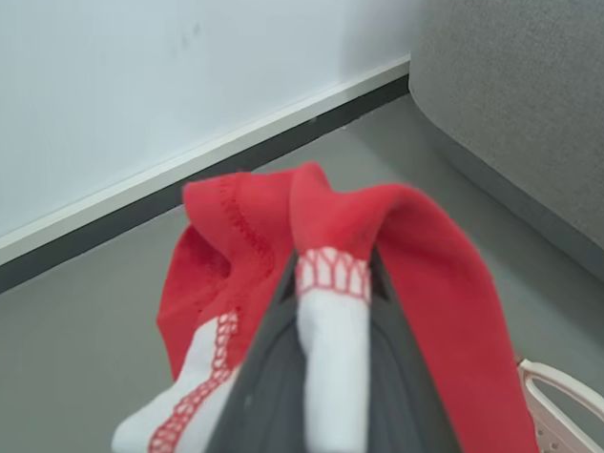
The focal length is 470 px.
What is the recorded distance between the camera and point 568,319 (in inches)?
18.73

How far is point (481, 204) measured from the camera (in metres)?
0.573

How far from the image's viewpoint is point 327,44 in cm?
56.2

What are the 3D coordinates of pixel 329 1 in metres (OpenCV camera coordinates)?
(0.033, -0.260, 0.524)

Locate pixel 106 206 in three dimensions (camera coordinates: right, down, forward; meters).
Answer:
(-0.211, -0.022, 0.513)

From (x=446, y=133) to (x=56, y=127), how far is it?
0.398 m

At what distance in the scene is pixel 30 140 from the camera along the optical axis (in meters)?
0.436

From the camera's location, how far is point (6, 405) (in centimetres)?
44.3

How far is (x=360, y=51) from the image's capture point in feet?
1.975

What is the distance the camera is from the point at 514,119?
415 millimetres

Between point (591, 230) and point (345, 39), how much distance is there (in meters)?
0.358

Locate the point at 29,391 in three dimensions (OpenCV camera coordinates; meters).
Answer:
(-0.259, 0.157, 0.450)

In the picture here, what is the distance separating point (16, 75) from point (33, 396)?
0.294 m

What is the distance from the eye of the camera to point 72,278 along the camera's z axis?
524 mm

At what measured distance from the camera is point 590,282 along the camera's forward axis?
498 millimetres

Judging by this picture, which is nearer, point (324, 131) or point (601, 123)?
point (601, 123)

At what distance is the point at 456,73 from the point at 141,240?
0.395 metres

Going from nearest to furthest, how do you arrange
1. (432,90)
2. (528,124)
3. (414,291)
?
(414,291) → (528,124) → (432,90)

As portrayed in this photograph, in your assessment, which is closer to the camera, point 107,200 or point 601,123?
point 601,123

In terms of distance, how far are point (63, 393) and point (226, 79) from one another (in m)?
0.358

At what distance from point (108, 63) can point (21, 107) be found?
0.084 meters

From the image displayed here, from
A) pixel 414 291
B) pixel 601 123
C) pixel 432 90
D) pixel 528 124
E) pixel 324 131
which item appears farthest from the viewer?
pixel 324 131

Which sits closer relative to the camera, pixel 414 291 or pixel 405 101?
pixel 414 291
